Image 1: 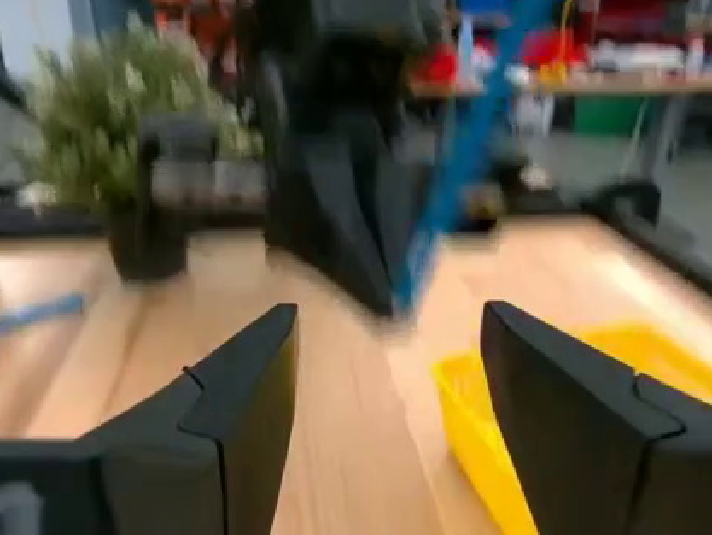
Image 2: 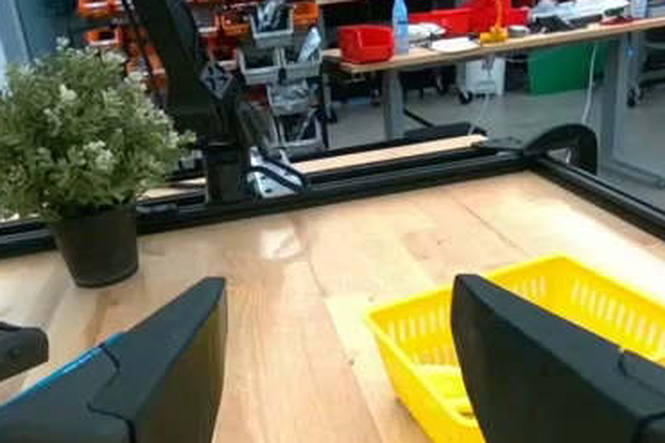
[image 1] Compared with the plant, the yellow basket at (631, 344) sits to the right in the photo.
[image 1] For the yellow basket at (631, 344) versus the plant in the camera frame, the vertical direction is down.
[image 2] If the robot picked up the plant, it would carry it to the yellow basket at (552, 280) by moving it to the right in the frame.
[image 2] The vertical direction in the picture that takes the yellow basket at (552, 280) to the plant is up.
